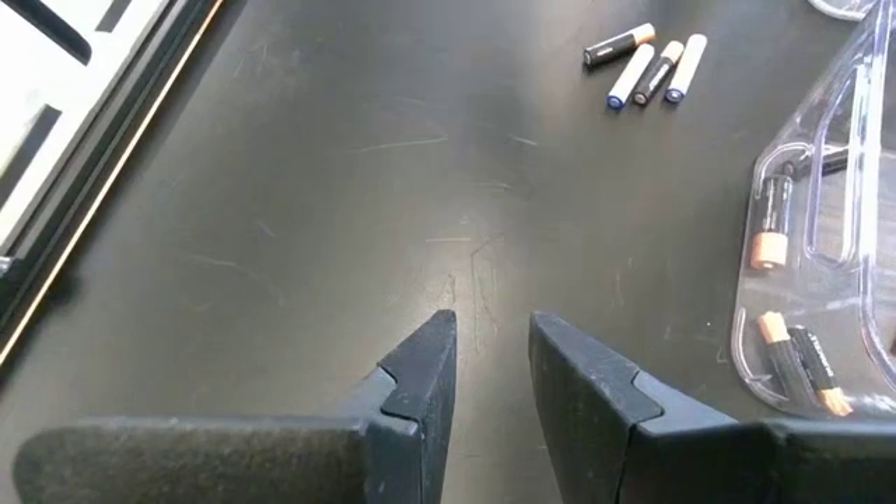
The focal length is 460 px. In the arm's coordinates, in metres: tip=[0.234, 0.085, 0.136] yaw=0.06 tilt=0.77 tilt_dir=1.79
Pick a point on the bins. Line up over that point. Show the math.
Bins: at (826, 294)
Spot straight below the gripper: (514, 395)
Offset right in the image: about 0.159 m
Offset up in the image: about 0.045 m
Image right, in the arm's axes = (cos(yaw), sin(yaw)) = (cos(0.06), sin(0.06)) = (0.998, 0.060)
Image up, in the arm's axes = (-sin(yaw), cos(yaw)) = (-0.060, 0.998)
Move = offset right * image right + offset up * image up = 0.159 * (0.998, 0.060) + 0.045 * (-0.060, 0.998) = (0.156, 0.054) m
Goal = tip + move = (0.234, 0.085) + (0.156, 0.054) = (0.390, 0.139) m
Length of the move = sqrt(0.156^2 + 0.054^2) = 0.165 m
Lined up to begin with (within 0.02 m)? 0.165 >= 0.02, so no
